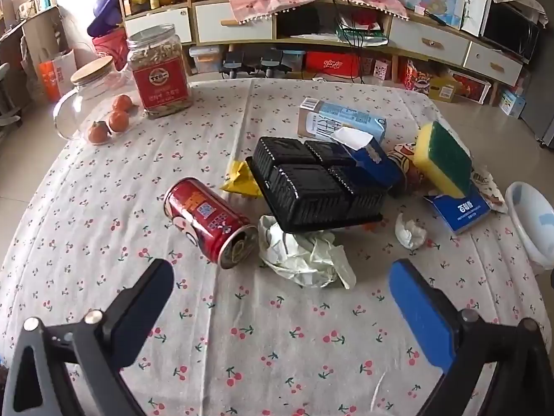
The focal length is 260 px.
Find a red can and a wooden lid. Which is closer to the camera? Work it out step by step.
Red can: at (224, 234), depth ≈ 20.2 cm
Wooden lid: at (97, 68), depth ≈ 30.0 cm
Comparison: 20.2 < 30.0
Answer: red can
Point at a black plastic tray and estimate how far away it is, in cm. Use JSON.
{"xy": [287, 227], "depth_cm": 20.4}
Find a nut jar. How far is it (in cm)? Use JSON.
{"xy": [155, 49], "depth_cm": 32.9}
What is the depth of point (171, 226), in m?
0.263
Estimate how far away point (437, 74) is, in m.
1.222
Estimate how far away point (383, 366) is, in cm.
17.1
